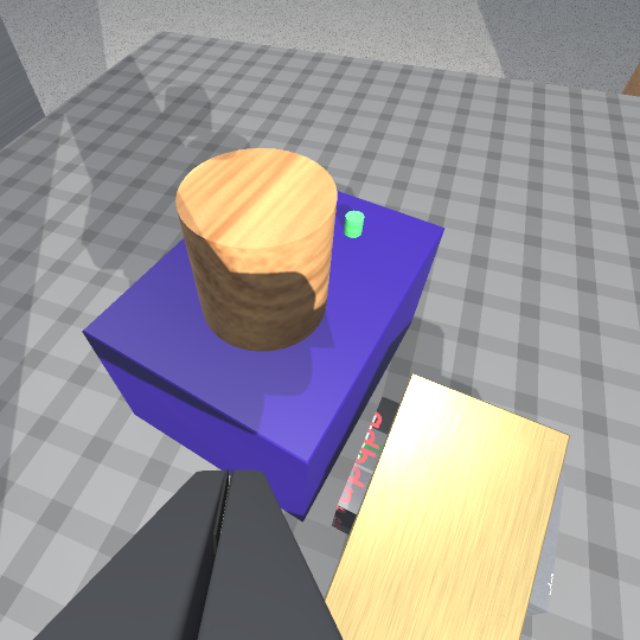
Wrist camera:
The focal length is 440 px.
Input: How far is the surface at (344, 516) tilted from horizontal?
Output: approx. 90°
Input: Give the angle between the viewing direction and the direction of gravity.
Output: approx. 38°
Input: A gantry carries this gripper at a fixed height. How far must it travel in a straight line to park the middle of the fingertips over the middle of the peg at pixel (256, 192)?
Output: approx. 6.6 cm
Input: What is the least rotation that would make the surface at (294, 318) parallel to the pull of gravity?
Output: approx. 0°
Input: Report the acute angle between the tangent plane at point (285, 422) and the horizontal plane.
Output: approx. 0°
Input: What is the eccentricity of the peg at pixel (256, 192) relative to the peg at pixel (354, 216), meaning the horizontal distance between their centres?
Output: approx. 5.0 cm
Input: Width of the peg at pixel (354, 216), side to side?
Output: approx. 0.7 cm
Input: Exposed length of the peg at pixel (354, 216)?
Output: approx. 0.8 cm
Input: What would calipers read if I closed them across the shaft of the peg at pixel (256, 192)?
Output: approx. 4.5 cm
